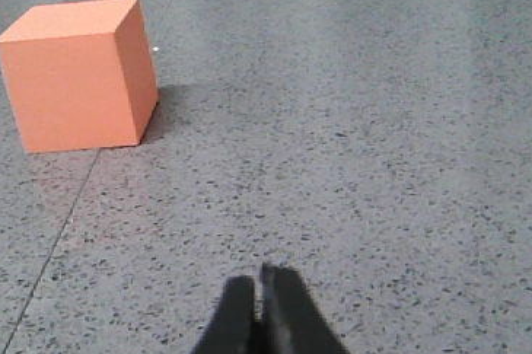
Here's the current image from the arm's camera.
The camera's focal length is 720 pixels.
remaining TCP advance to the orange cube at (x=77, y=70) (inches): 10
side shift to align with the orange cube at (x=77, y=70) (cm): left 9
